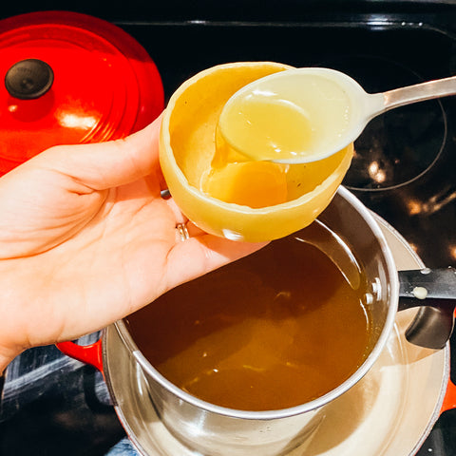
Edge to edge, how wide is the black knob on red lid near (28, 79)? 0.046 m
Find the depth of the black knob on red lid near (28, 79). 0.729 m
